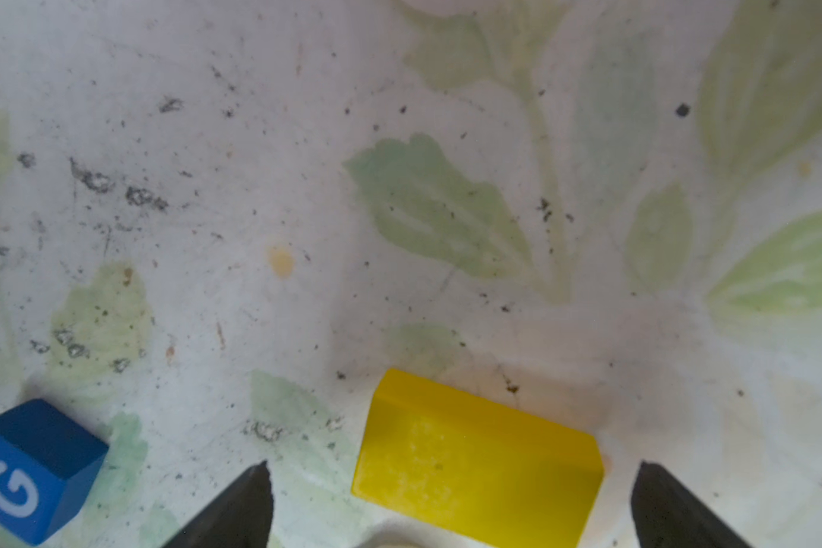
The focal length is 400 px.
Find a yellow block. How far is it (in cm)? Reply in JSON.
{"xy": [462, 463], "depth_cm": 10.2}
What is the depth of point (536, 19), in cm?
9.4
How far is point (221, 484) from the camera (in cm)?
13.1
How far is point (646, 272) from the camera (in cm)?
10.2
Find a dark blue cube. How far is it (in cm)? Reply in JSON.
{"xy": [38, 457], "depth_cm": 12.0}
